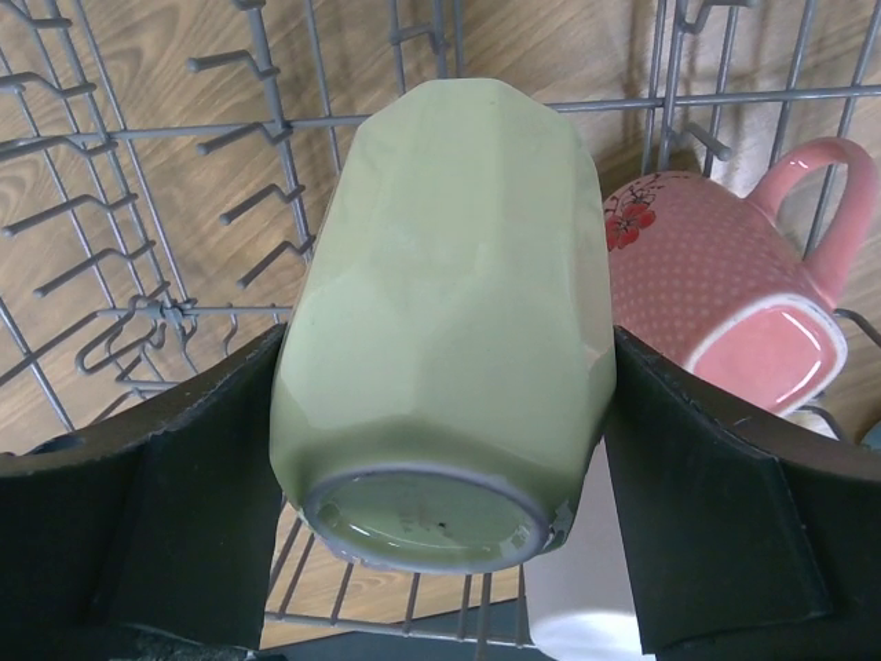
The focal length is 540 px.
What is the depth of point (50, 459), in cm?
6.5
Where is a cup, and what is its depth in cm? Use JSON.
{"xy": [580, 598], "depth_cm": 22.1}
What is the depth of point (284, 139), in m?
0.285
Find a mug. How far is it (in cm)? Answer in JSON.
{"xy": [445, 378], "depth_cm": 9.7}
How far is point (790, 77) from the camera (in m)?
0.246
